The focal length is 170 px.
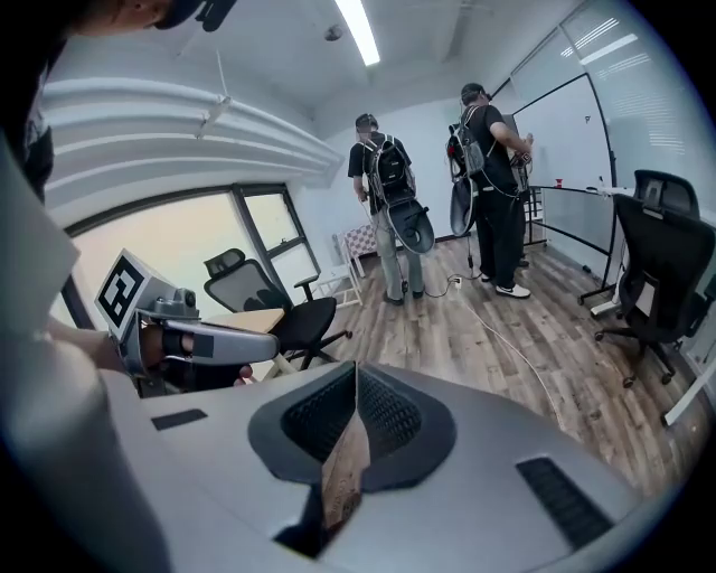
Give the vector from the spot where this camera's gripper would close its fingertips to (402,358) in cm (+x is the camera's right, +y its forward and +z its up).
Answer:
(31.6, 101.8, -48.4)

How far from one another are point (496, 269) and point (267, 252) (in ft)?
7.892

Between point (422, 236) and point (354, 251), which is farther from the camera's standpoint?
point (354, 251)

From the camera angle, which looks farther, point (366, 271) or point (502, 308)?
point (366, 271)

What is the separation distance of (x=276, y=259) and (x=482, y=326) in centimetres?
226.7

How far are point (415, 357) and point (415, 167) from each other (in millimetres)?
2960

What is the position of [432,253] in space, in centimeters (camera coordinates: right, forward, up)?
(122.9, 267.1, 49.1)

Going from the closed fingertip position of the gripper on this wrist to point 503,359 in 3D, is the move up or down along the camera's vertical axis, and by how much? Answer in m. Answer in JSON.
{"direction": "down", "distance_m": 0.418}

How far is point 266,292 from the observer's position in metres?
1.290

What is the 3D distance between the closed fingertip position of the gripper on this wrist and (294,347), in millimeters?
971

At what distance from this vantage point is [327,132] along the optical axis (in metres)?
2.567

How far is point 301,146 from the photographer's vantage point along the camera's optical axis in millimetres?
1693

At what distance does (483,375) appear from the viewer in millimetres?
781

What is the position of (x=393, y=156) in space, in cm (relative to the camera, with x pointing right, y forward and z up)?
(28.0, 117.1, 102.5)

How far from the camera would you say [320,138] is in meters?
2.640

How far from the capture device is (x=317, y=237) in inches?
102.51

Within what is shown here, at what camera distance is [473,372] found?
0.829 metres

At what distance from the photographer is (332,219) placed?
304.8 centimetres

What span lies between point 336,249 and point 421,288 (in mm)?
1808

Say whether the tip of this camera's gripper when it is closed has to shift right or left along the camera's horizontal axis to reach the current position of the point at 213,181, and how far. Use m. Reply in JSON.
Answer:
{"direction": "left", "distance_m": 1.356}

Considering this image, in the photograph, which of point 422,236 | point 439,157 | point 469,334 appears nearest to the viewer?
point 469,334

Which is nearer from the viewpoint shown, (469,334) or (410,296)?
(469,334)

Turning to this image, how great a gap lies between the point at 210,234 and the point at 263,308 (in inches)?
37.45

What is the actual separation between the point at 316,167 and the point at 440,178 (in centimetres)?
215.0

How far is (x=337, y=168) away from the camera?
2781 millimetres

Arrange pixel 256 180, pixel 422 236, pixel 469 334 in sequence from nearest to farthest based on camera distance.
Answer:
1. pixel 469 334
2. pixel 422 236
3. pixel 256 180

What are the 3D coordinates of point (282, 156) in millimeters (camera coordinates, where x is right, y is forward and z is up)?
(-938, 1705, 1567)
